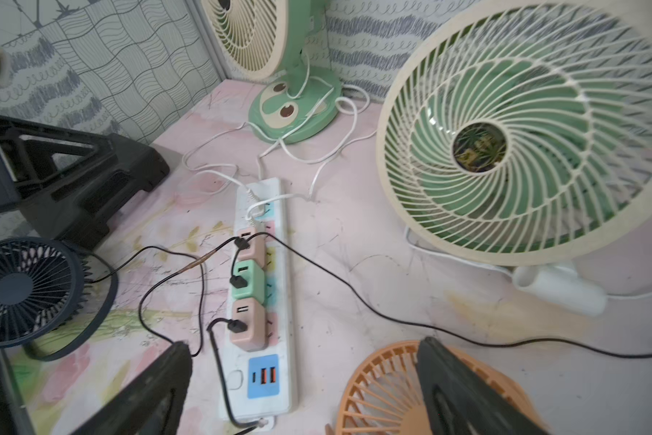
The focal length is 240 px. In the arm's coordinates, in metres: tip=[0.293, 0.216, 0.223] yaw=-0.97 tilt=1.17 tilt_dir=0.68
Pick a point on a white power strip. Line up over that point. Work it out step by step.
White power strip: pixel (257, 402)
Where the gripper would land: (337, 404)
Error right in the image: about -0.079 m
Error up in the image: about 0.000 m
Image right, in the arm's axes = (cos(yaw), sin(yaw)) = (cos(-0.97), sin(-0.97)) = (0.565, -0.825)
Image up, in the arm's axes = (-sin(yaw), cos(yaw)) = (0.825, 0.565)
Move = error right * image right + error up * image up = -0.079 * (0.565, -0.825) + 0.000 * (0.825, 0.565) = (-0.045, 0.065) m
Target = tip + move = (0.293, 0.216) + (-0.045, 0.065) = (0.248, 0.281) m
Distance to move = sqrt((-0.045)^2 + 0.065^2) = 0.079 m
Lined up before the move (within 0.02 m)? 0.079 >= 0.02, so no
